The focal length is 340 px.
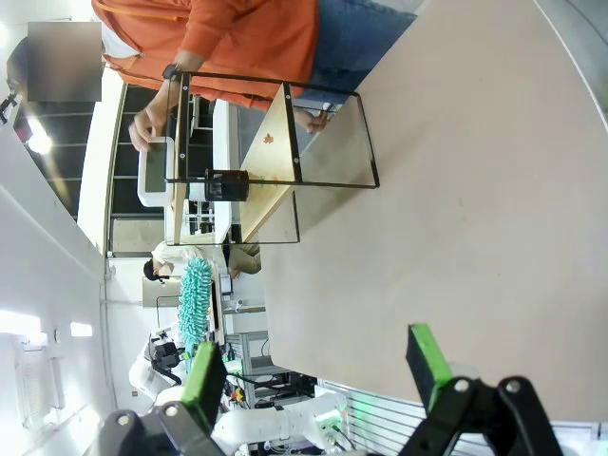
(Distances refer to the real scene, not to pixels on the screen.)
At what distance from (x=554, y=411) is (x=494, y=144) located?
0.323 metres

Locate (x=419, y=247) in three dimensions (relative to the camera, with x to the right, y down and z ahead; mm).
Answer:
(175, 19, 501)

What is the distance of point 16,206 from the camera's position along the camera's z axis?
2.173m

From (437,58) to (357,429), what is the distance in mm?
970

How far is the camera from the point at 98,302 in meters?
5.079

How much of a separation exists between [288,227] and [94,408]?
4.787 m

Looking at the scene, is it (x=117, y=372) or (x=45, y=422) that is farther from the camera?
(x=117, y=372)

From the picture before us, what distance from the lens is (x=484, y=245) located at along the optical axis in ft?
1.260

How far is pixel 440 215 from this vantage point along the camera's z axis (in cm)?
45.7

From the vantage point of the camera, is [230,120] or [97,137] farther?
[97,137]

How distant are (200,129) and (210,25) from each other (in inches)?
233.71

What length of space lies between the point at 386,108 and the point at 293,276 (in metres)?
0.586

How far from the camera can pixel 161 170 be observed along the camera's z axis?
607mm

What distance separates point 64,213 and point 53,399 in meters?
2.203

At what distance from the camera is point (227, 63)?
0.732m

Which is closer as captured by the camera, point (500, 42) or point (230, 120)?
point (500, 42)

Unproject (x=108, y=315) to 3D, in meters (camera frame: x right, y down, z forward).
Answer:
(-3.626, 1.494, 5.486)

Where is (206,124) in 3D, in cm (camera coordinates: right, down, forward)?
(-186.0, -208.9, 607.3)

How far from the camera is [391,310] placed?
0.563 meters

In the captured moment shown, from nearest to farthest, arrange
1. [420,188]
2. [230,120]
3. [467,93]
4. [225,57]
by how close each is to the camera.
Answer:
1. [467,93]
2. [420,188]
3. [225,57]
4. [230,120]

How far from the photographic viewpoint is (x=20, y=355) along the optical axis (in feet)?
6.566

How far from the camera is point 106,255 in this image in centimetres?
566.3

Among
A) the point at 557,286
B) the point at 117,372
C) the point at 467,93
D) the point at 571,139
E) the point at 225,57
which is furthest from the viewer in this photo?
the point at 117,372
